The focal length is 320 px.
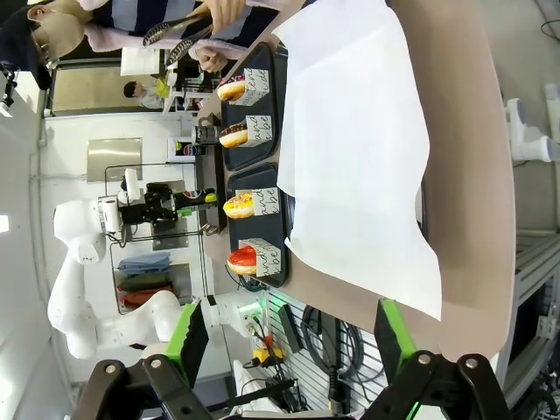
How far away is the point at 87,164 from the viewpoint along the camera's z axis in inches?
133.87

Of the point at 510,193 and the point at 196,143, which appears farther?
the point at 196,143

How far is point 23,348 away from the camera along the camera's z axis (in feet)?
6.928

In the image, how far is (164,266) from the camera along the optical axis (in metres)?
3.821

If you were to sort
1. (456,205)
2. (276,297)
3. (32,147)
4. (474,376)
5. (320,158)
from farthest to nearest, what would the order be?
1. (32,147)
2. (276,297)
3. (320,158)
4. (456,205)
5. (474,376)

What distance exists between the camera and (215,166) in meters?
0.946

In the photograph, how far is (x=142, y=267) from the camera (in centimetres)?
368.8

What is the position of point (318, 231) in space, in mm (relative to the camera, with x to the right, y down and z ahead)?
(49, 22, 463)

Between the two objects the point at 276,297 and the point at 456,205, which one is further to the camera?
the point at 276,297

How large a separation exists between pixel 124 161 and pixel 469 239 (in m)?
4.053

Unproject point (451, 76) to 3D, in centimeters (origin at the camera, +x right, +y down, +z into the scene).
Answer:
(16.9, -14.2, 27.0)

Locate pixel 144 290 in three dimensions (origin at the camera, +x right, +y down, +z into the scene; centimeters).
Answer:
(-176.3, 92.9, 368.6)

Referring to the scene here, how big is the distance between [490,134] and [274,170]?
425mm

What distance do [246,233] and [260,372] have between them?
2.196 feet

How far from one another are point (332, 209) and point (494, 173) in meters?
0.231

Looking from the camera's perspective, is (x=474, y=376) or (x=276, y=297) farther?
(x=276, y=297)

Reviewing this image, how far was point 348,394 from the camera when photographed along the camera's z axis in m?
0.703

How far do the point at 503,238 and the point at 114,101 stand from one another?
4668 millimetres

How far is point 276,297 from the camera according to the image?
3.323 feet

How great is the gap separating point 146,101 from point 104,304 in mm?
2626

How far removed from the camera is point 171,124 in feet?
12.732

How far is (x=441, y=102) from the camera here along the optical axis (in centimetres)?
28.6

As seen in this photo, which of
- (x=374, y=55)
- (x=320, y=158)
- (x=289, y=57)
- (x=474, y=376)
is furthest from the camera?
(x=289, y=57)
